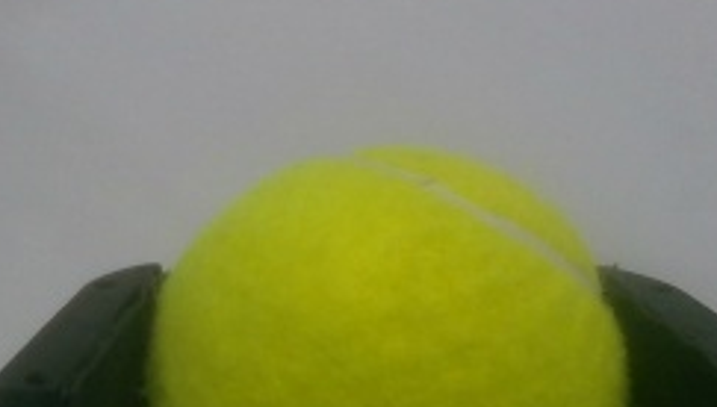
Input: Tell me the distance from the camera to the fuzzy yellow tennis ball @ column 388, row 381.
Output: 2.5 in.
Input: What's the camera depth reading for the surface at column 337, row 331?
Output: 2.6 in.
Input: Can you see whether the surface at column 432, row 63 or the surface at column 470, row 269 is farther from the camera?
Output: The surface at column 432, row 63.
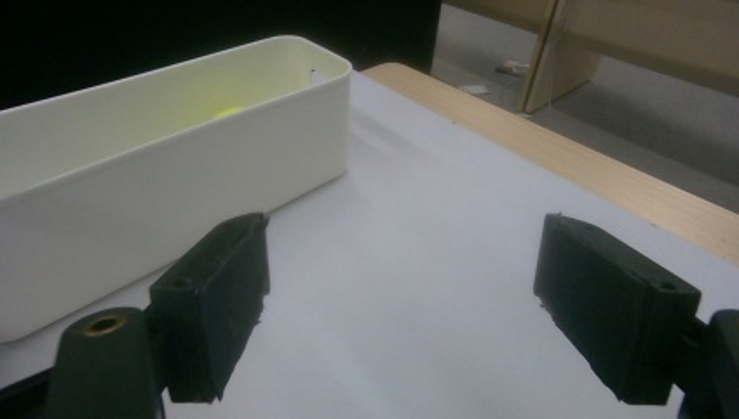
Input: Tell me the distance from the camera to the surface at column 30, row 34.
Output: 31.9 in.
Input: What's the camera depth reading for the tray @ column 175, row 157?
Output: 8.7 in.
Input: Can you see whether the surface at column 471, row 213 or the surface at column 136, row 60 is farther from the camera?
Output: The surface at column 136, row 60.
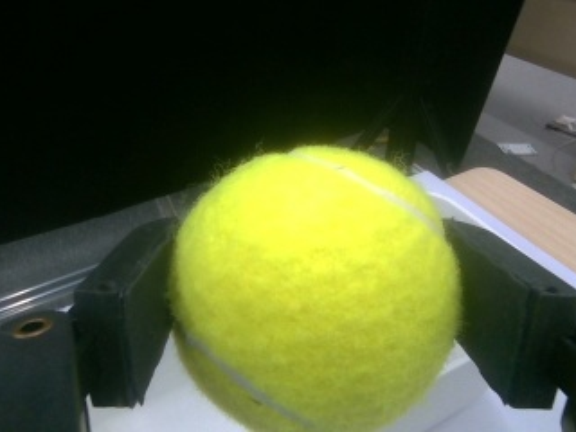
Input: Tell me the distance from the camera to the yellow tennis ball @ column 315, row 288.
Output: 2.7 in.
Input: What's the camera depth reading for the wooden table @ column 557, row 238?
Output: 15.0 in.
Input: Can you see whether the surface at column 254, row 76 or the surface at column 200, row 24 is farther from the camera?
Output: The surface at column 254, row 76.
